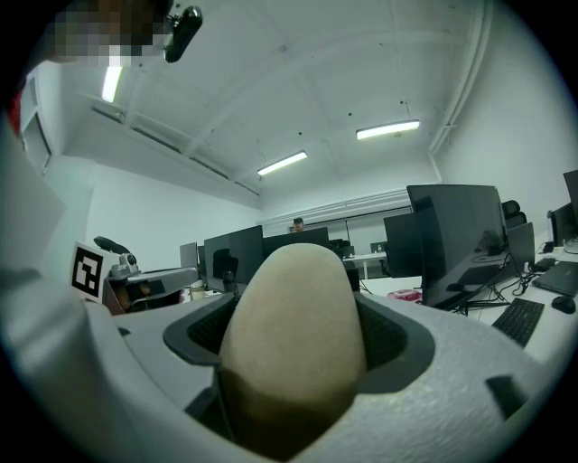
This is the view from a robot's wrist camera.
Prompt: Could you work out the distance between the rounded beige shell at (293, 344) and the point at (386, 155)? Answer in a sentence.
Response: The point at (386, 155) lies at a distance from the rounded beige shell at (293, 344) of about 159.4 inches.

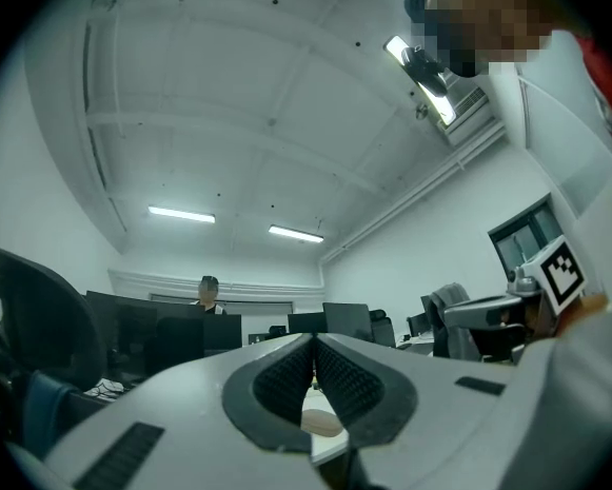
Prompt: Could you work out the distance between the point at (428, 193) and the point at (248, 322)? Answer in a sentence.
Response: The point at (248, 322) lies at a distance from the point at (428, 193) of about 187.4 inches.

